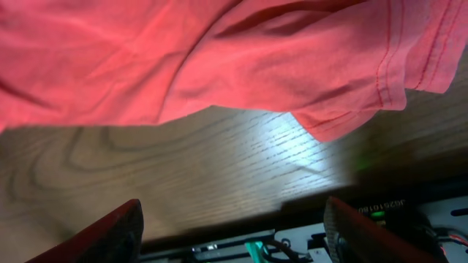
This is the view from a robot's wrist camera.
Question: In the camera on the hand, the red cloth located at x=112, y=62 is how much up or down from the gripper center line?
A) down 34 mm
B) up 34 mm
Answer: B

Question: Is the red cloth located at x=112, y=62 beyond where the jaws end up after a 100 mm advance along their pointing direction?
A) Yes
B) No
Answer: A

Question: Side offset from my fingertips to the red cloth located at x=112, y=62?
A) right 125 mm
B) left 125 mm
Answer: B

